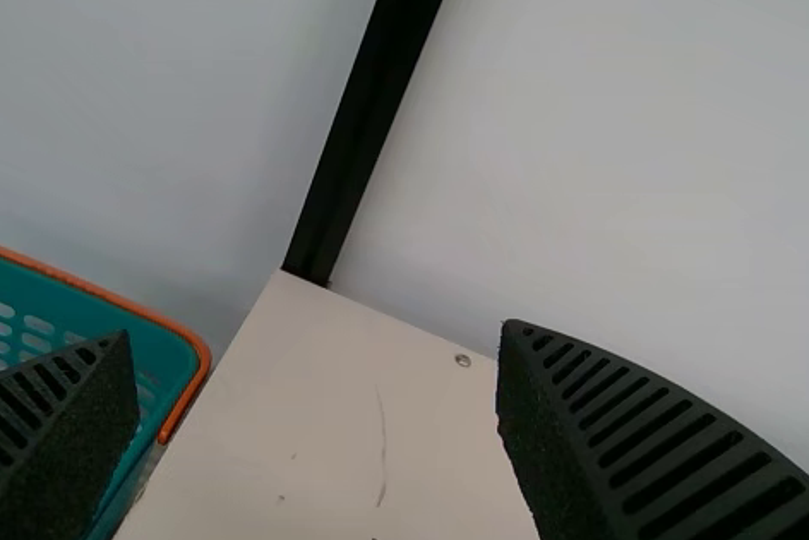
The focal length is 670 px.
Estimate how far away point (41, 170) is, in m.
0.59
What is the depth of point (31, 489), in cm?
9.4
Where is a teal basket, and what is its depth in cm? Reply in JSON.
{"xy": [24, 299], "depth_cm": 50.1}
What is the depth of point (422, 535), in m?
0.39
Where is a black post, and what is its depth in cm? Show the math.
Location: (376, 103)
Endpoints: (345, 89), (396, 110)
Apparent size = √((396 - 345)² + (110 - 89)²) = 55 px
Physical size ≈ 3.8 cm
Depth = focal length × physical size / apparent size = 670 × 3.8 / 55 = 46.3 cm
